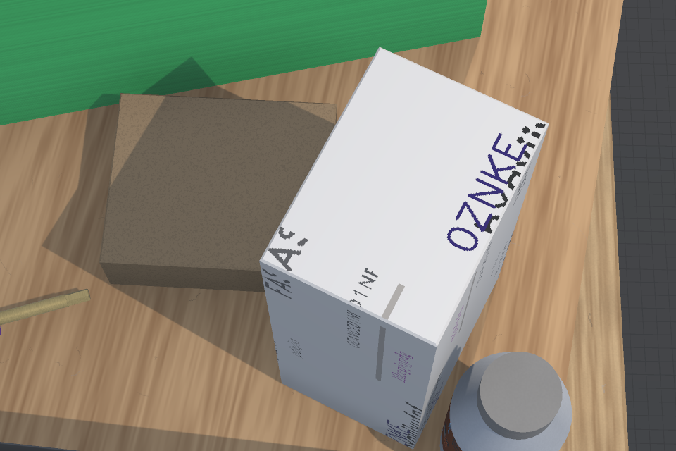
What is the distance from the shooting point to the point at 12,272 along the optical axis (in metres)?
0.622

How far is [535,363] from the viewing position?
50.2 cm

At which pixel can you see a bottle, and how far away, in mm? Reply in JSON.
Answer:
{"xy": [508, 406], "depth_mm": 497}

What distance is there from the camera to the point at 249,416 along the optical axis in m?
0.598

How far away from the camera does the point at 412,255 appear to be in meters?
0.446

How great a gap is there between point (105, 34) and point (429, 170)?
7.72 inches

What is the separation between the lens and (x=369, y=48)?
25.58 inches

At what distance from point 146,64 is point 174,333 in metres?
0.122

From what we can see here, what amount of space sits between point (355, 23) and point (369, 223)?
19.7cm

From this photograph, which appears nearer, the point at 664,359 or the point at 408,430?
the point at 408,430

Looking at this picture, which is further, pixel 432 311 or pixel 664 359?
pixel 664 359

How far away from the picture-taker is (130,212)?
597 millimetres

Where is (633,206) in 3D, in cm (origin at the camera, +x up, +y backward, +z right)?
(2.1, -150.8, 32.5)

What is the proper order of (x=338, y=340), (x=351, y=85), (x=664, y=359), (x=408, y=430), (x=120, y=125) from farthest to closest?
(x=664, y=359)
(x=351, y=85)
(x=120, y=125)
(x=408, y=430)
(x=338, y=340)

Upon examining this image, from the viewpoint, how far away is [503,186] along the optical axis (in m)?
0.455

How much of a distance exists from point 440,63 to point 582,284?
0.127 metres

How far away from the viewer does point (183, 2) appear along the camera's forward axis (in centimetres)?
57.7

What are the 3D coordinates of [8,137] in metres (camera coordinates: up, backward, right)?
(0.042, -0.645, -0.155)
